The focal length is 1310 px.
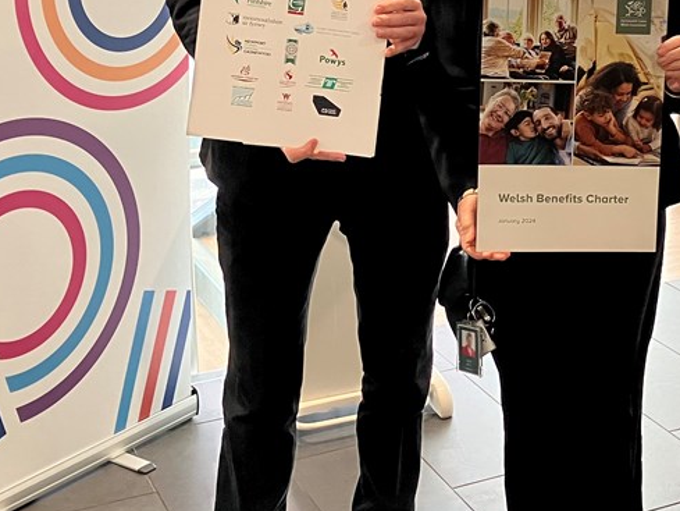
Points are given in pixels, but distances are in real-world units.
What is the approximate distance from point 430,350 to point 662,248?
57cm

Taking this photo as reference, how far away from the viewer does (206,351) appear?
4237 mm

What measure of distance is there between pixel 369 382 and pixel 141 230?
929mm

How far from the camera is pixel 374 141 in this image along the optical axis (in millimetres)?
2182

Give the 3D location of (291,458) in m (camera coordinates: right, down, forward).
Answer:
(-0.09, 0.38, 2.56)

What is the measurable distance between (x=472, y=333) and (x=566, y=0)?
0.59 metres

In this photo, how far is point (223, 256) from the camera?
7.98 ft

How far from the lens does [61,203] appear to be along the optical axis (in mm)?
3083

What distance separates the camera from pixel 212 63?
2181 mm

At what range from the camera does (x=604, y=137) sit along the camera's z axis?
2.04 m

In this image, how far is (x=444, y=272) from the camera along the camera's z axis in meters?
2.32

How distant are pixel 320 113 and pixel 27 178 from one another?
1.05 meters

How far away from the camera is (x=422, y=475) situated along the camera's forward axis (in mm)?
3224

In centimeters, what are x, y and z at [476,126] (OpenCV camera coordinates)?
(22, -21, 215)

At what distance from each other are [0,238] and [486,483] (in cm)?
124

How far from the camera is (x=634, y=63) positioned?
198 cm

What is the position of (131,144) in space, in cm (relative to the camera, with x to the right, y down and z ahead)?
(-49, -27, 320)
